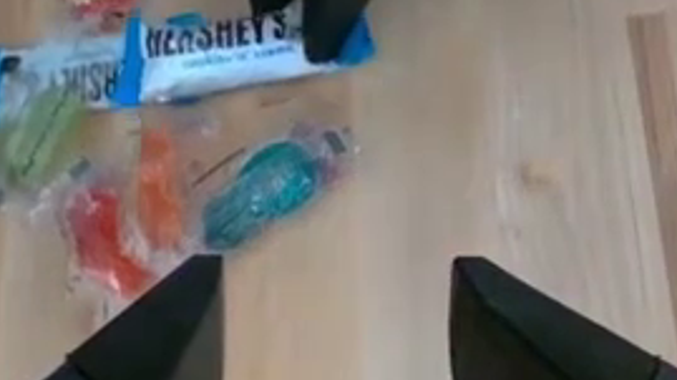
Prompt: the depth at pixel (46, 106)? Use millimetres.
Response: It's about 291 mm away.

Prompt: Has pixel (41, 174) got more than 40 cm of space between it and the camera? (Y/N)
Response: N

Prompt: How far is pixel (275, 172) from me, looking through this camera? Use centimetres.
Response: It's about 26 cm away.

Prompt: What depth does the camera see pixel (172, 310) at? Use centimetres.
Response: Its depth is about 9 cm.

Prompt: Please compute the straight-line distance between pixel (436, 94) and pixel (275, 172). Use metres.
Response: 0.06 m

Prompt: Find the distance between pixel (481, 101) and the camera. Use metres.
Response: 0.26 m.

